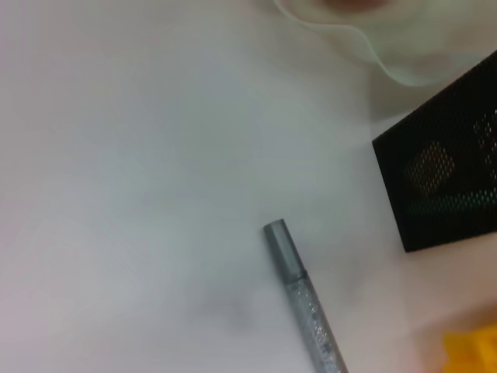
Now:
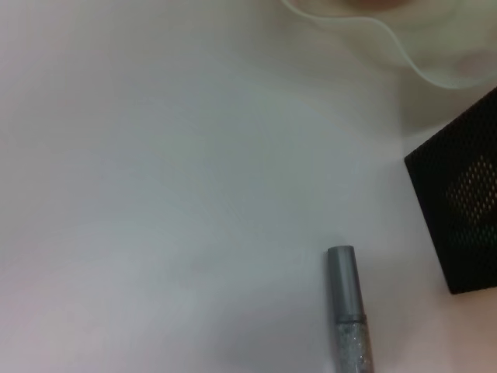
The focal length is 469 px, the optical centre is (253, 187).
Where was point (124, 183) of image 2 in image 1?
[141, 156]
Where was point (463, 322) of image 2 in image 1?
[414, 275]
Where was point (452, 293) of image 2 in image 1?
[406, 252]
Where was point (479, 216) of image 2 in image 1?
[429, 189]
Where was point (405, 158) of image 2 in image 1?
[373, 141]
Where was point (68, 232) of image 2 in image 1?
[95, 195]
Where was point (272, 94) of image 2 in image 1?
[264, 84]
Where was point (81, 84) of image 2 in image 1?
[102, 69]
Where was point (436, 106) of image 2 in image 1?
[399, 99]
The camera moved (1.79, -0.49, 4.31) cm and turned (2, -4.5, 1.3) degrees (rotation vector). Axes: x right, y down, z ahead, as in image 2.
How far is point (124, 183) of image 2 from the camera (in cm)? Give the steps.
Match in image 1: (141, 156)
Lens distortion: small
Corrected for the turn = (141, 156) rotated by (-2, 4.5, -1.3) degrees = (179, 175)
Shift in x = 179 - 124 = 55 px
Pixels from centre = 179 - 253 = -74 px
Depth = (focal length * move right - pixels from centre * move ahead) / shift = (469 * 1.79 - (-74) * 4.31) / 55 = (839.51 - (-318.94)) / 55 = 1158.45 / 55 = 21.1 cm
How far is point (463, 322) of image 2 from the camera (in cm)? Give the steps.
Match in image 1: (414, 275)
Lens distortion: small
Corrected for the turn = (414, 275) rotated by (-2, 4.5, -1.3) degrees = (460, 291)
Shift in y = 291 - 322 = -31 px
Pixels from centre = 291 - 187 = 104 px
Depth = (focal length * move down - pixels from centre * move ahead) / shift = (469 * (-0.49) - 104 * 4.31) / (-31) = (-229.81 - 448.24) / (-31) = -678.05 / (-31) = 21.9 cm
